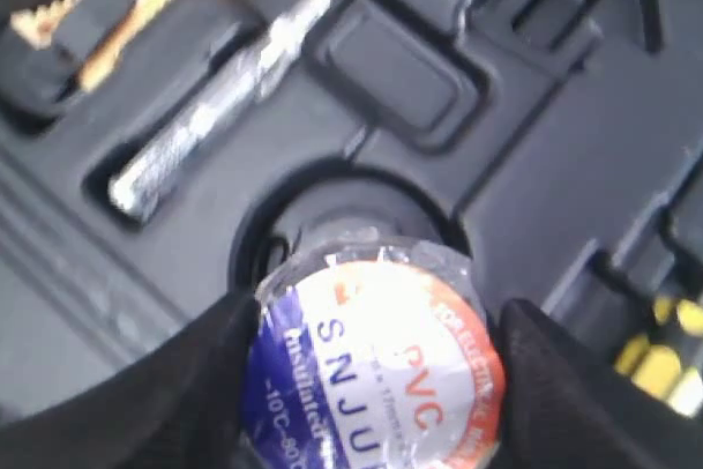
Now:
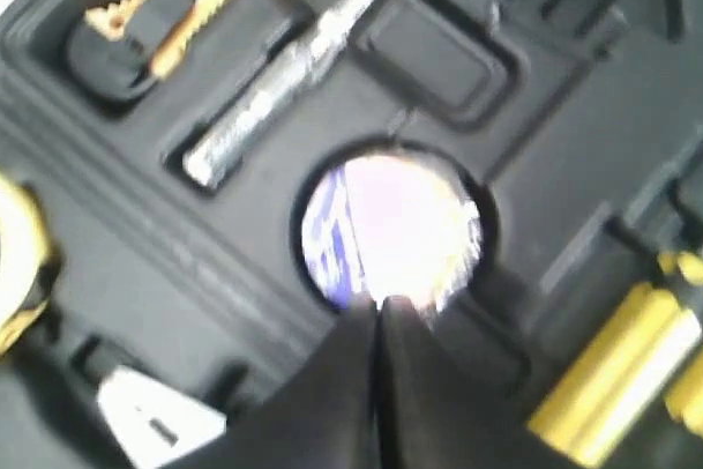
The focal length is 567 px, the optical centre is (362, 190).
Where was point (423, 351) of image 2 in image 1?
on the gripper
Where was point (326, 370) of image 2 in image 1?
on the gripper
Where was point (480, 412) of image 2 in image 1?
on the gripper
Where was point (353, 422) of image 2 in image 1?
on the gripper
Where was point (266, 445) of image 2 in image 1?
on the gripper
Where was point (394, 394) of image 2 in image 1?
on the gripper
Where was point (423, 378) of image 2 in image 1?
on the gripper
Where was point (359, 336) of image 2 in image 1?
on the gripper
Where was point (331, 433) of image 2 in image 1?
on the gripper
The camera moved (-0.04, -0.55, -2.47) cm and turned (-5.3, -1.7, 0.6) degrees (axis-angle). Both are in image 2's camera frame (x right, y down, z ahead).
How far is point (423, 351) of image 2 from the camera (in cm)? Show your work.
Same point in image 1: it moves with the camera, so can't triangulate
Estimated depth: about 9.1 cm
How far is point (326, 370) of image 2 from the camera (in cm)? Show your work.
Same point in image 1: it moves with the camera, so can't triangulate
Estimated depth: about 8.4 cm
